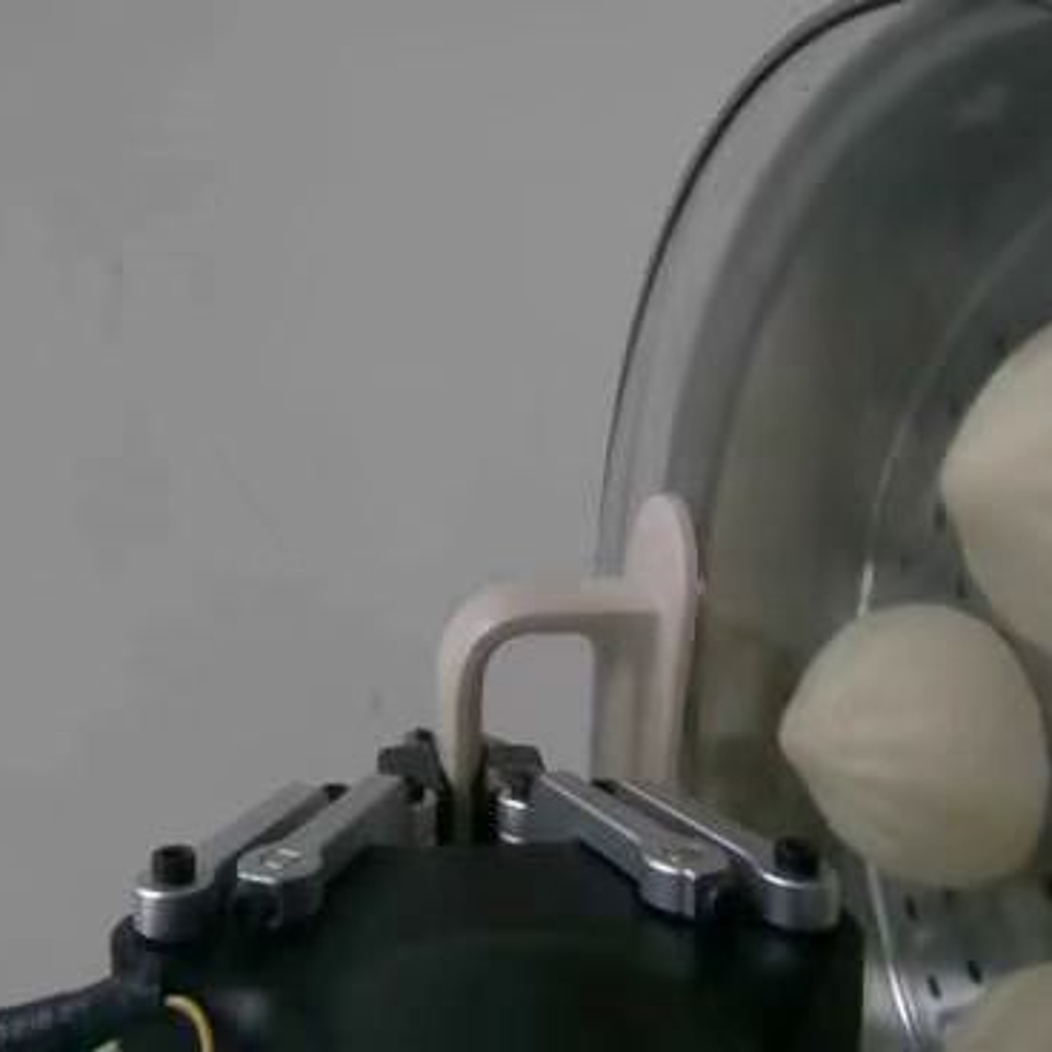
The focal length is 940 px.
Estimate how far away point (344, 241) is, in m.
0.47
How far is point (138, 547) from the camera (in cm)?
49.9
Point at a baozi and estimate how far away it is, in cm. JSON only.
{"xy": [907, 727], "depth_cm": 23.9}
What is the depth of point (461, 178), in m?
0.47
